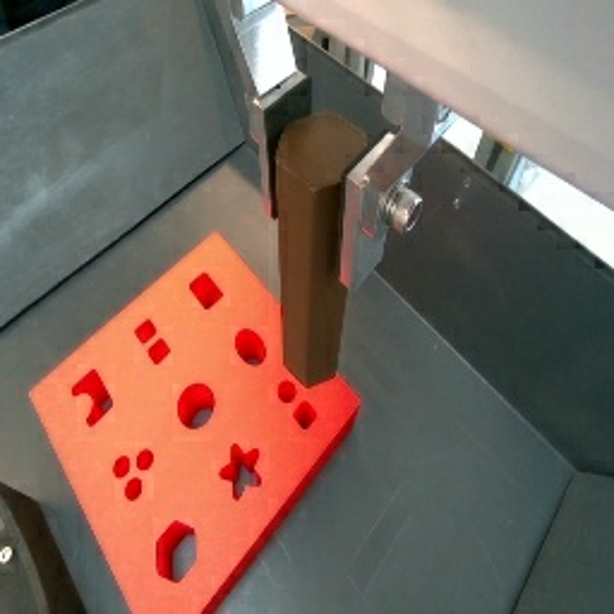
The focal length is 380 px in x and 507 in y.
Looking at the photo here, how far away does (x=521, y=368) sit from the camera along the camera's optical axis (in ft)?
1.270

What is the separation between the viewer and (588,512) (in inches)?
13.21

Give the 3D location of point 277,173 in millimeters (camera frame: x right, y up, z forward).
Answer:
(-8, 34, 127)

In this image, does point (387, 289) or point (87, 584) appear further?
point (387, 289)

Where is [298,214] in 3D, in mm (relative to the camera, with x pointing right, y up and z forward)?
(-1, 24, 130)

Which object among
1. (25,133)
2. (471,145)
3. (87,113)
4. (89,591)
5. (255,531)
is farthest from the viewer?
(471,145)

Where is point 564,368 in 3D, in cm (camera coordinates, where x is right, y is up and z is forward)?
(25.0, -4.4, 35.0)

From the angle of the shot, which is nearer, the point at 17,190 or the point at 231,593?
the point at 231,593

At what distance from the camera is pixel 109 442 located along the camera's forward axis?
1.124 ft

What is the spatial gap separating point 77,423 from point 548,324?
0.445 meters

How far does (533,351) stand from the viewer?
368mm

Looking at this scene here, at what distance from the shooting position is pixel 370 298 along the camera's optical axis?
0.476 m

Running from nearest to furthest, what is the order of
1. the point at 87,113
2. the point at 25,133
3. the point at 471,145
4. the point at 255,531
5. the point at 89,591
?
1. the point at 255,531
2. the point at 89,591
3. the point at 25,133
4. the point at 87,113
5. the point at 471,145

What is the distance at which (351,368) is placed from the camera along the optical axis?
0.435 m

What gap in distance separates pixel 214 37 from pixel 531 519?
60.7 cm

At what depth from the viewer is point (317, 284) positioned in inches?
5.88

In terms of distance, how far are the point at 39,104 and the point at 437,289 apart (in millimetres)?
487

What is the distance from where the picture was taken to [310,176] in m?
0.119

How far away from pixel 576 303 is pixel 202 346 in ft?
1.129

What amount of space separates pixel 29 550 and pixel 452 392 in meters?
0.418

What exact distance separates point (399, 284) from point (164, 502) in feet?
1.053

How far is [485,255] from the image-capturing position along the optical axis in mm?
359

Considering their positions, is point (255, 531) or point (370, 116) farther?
point (370, 116)
